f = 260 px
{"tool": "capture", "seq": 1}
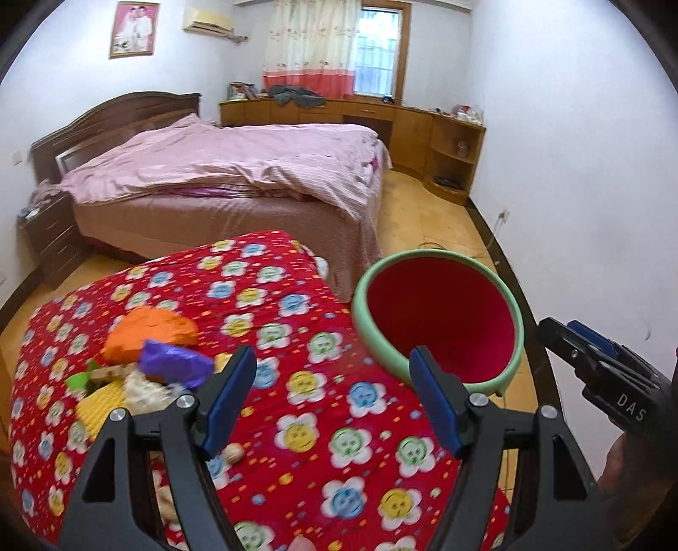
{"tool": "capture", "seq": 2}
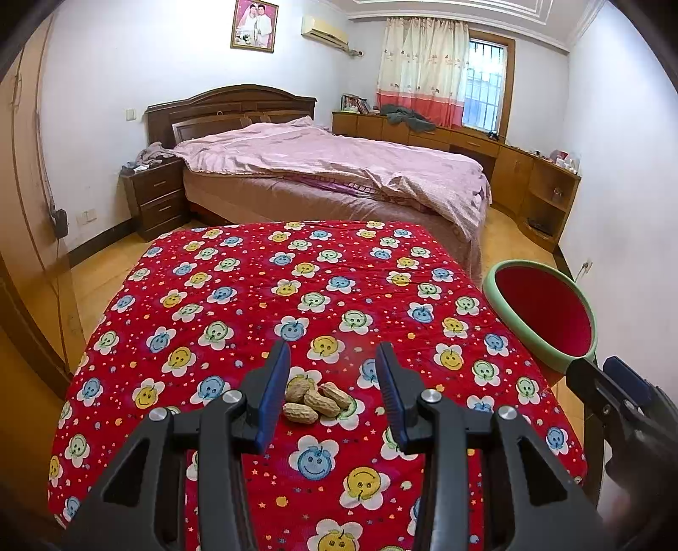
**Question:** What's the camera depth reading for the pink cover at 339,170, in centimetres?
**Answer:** 107.7 centimetres

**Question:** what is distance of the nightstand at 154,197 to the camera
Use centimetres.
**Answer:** 142.2 centimetres

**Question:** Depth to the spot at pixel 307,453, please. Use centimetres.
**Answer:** 17.2 centimetres

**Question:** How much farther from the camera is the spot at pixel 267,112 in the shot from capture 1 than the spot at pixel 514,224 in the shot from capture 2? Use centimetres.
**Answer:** 41.1 centimetres

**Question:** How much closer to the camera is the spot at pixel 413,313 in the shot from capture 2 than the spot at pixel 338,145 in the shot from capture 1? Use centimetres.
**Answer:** 96.1 centimetres

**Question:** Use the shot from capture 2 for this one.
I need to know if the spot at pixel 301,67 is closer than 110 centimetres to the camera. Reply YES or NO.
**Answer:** NO

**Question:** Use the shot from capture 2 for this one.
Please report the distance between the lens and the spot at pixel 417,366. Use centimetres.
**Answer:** 25.0 centimetres

